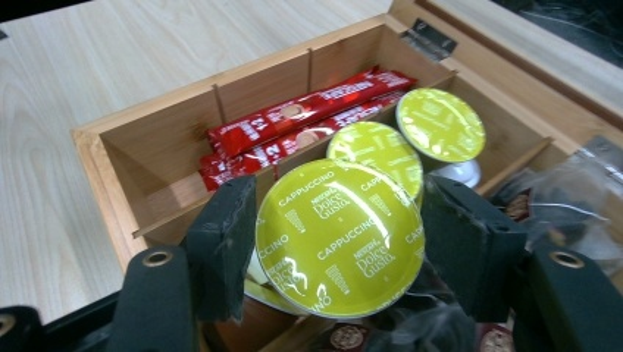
[request] Depth-wise, the spot at (257, 30) or the spot at (406, 138): which comes first?
[reply] I'd say the spot at (406, 138).
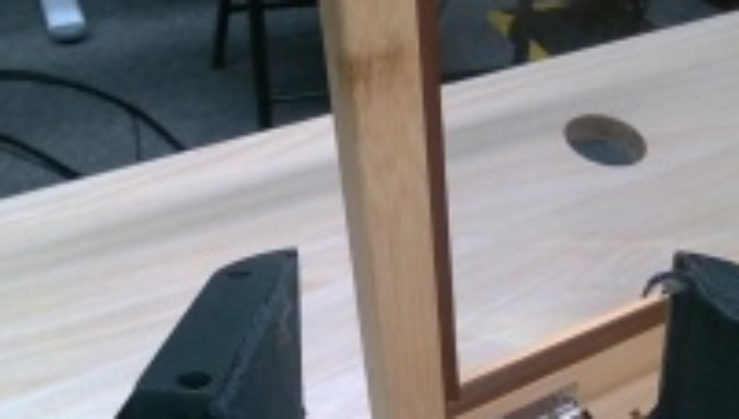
[request] Depth-wise, the spot at (226, 226) or the spot at (306, 12): which comes first?
[reply] I'd say the spot at (226, 226).
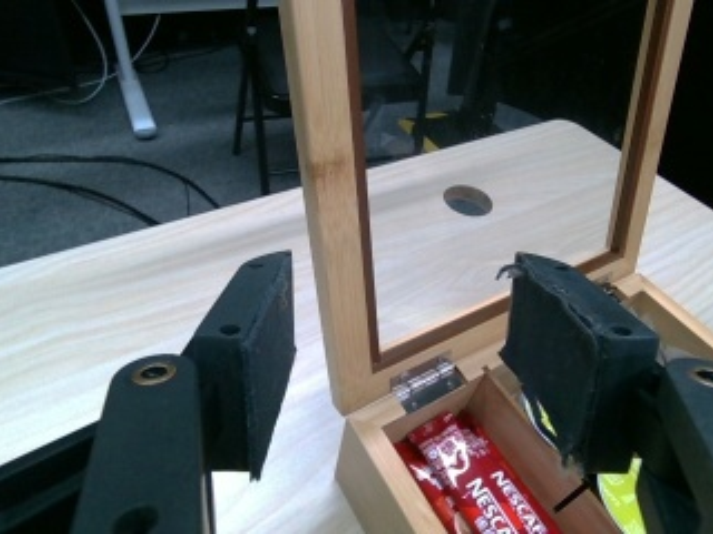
[request] Depth-wise, the spot at (330, 472) or the spot at (531, 134): which comes first?
[reply] I'd say the spot at (531, 134).
